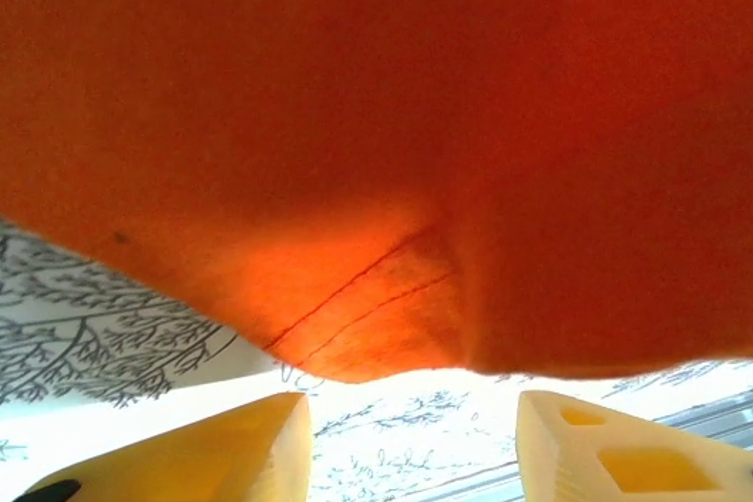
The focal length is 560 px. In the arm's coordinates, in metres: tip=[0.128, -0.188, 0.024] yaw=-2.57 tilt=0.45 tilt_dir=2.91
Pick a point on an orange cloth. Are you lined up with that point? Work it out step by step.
Orange cloth: at (414, 84)
Where the gripper would land: (398, 371)
Gap right in the picture ~ 0.005 m
Gap up in the picture ~ 0.056 m
Picture right, in the arm's axes = (cos(yaw), sin(yaw)) = (cos(-2.57), sin(-2.57)) = (-0.841, -0.541)
Picture up, in the arm's axes = (-sin(yaw), cos(yaw)) = (0.541, -0.841)
Move = gap right * picture right + gap up * picture up = 0.005 * (-0.841, -0.541) + 0.056 * (0.541, -0.841) = (0.026, -0.050) m
New position = tip + move = (0.128, -0.188) + (0.026, -0.050) = (0.154, -0.238) m
Distance to move = sqrt(0.026**2 + (-0.050)**2) = 0.056 m
Lined up (within 0.02 m)? 0.056 >= 0.02, so no
